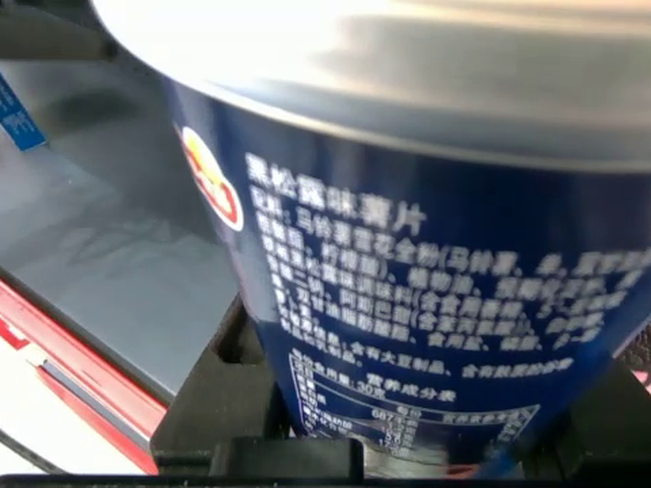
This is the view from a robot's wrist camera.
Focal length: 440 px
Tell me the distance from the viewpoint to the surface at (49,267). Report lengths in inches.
16.1 in

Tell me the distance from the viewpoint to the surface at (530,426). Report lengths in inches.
2.7 in

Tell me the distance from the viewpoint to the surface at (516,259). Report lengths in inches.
1.6 in

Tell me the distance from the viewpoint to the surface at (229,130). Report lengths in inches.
1.7 in

